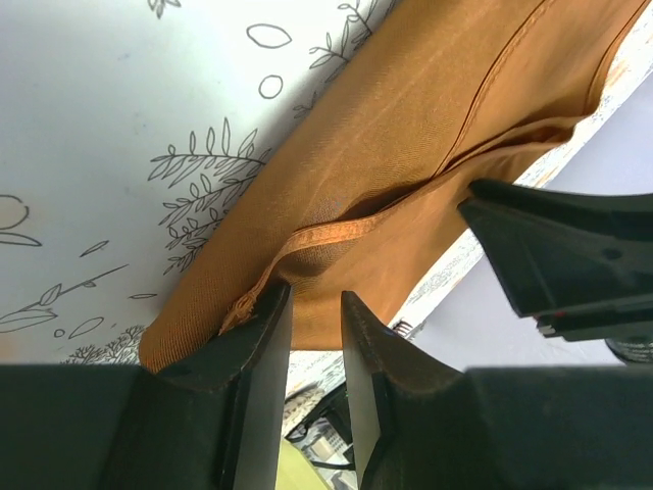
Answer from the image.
For pixel x=516, y=302 and the hem at x=327, y=233, whose distance to the camera is larger? Answer: pixel x=516, y=302
Next, the distance between the hem at x=327, y=233 and pixel x=258, y=360. Answer: 0.065 meters
the depth at pixel x=401, y=273? Answer: 0.264 meters
Estimate how far from the lens pixel x=268, y=118 is. Answer: 0.093 meters
If you measured from the camera, how much farther would pixel x=281, y=168 be than pixel x=258, y=360? Answer: 0.022 meters
how far away is pixel x=502, y=364 from the camera in this shot Answer: 0.743 meters
